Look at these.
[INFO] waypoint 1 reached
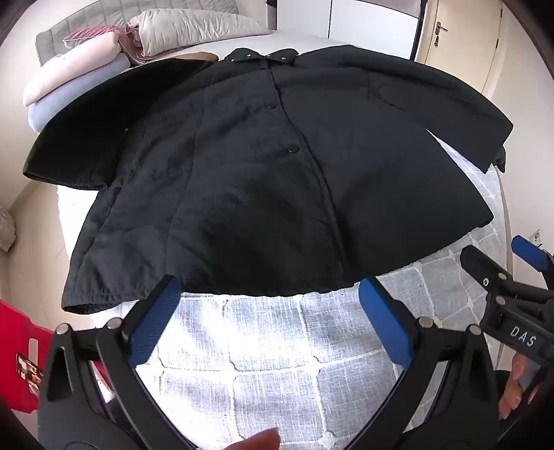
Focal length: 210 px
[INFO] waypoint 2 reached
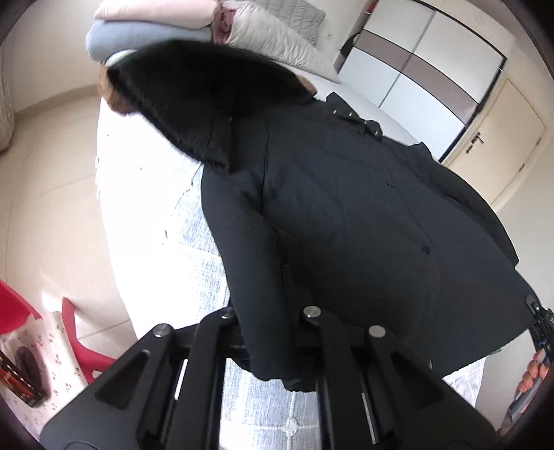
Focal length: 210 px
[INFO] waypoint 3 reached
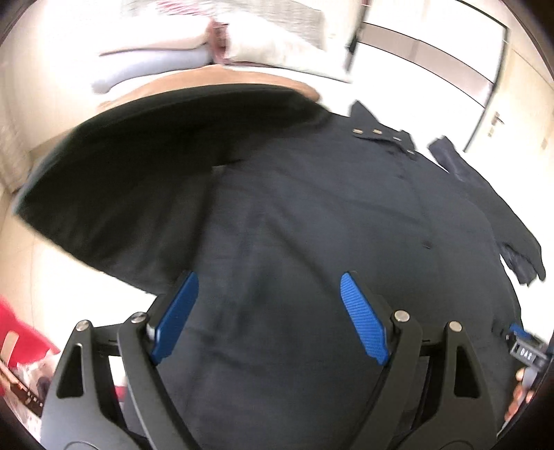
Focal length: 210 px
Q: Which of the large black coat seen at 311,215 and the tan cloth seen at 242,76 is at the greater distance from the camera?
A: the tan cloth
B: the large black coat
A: A: the tan cloth
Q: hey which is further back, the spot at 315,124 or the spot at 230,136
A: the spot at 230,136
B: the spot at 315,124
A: B: the spot at 315,124
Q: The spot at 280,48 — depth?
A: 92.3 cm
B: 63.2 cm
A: A: 92.3 cm
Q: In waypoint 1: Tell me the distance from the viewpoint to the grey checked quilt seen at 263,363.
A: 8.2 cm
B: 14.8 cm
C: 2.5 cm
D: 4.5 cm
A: B: 14.8 cm
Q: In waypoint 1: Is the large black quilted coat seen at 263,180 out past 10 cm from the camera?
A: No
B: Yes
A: B: Yes
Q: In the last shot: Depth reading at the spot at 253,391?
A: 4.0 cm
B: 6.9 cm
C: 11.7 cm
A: C: 11.7 cm
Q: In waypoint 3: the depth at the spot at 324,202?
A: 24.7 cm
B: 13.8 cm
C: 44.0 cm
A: A: 24.7 cm
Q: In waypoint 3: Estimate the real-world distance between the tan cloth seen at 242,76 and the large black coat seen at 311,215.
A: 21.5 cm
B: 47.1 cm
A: B: 47.1 cm
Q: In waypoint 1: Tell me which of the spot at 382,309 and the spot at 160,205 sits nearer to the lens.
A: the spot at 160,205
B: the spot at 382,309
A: B: the spot at 382,309
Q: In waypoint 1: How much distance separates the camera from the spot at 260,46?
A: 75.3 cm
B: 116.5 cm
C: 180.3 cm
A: A: 75.3 cm
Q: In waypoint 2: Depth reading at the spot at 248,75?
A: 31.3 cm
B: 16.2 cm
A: A: 31.3 cm
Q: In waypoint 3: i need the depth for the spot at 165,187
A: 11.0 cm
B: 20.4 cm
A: B: 20.4 cm
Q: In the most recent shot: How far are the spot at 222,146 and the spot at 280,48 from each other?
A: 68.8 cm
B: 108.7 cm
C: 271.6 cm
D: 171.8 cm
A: B: 108.7 cm
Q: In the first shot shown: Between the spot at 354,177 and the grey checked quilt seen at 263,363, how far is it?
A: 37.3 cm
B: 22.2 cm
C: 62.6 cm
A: B: 22.2 cm
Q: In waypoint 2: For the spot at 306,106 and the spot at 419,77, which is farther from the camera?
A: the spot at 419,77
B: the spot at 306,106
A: A: the spot at 419,77
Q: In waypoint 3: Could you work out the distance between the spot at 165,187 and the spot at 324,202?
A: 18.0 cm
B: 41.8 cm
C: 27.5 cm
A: A: 18.0 cm
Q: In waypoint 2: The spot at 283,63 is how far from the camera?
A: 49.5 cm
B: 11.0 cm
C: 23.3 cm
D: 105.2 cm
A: D: 105.2 cm
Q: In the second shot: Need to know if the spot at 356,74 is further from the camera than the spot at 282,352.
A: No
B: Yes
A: B: Yes
